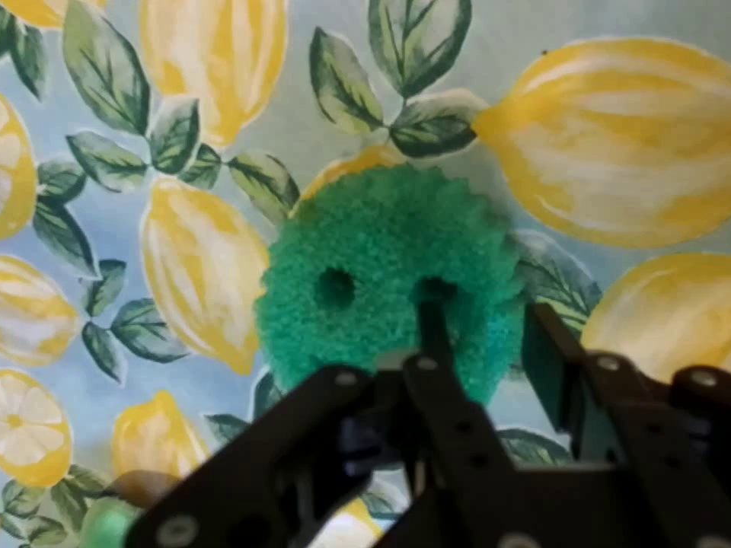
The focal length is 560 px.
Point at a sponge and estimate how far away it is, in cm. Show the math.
Location: (368, 251)
Opposite edges: (264, 273), (527, 289)
Apparent size = √((527 − 264)² + (289 − 273)²) = 263 px
Actual size ≈ 9.2 cm
Depth = focal length × actual size / apparent size = 560 × 9.2 / 263 = 19.6 cm
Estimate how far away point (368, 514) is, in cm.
25.6
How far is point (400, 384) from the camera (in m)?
0.126
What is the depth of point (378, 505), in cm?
25.3
